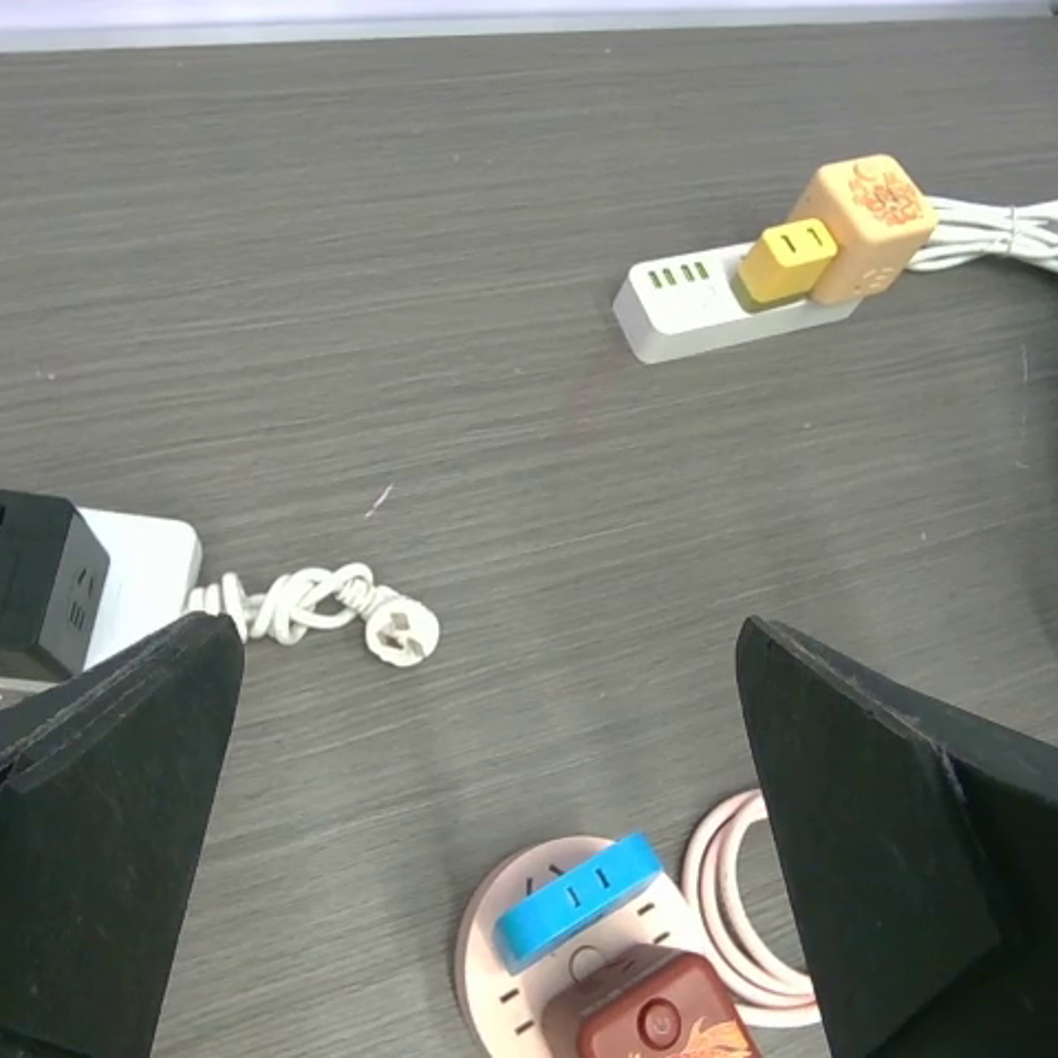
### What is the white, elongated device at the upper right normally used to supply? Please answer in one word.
Electricity

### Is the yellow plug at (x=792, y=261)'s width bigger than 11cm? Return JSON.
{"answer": false}

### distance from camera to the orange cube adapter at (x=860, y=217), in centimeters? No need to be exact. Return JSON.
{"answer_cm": 46}

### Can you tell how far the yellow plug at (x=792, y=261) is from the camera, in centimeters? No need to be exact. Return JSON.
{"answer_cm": 46}

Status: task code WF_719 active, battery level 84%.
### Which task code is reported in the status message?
WF_719

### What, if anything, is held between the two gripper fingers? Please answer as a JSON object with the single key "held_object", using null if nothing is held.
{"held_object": null}

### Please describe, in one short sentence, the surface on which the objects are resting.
The objects are resting on a dark grey surface with a wood-grain pattern.

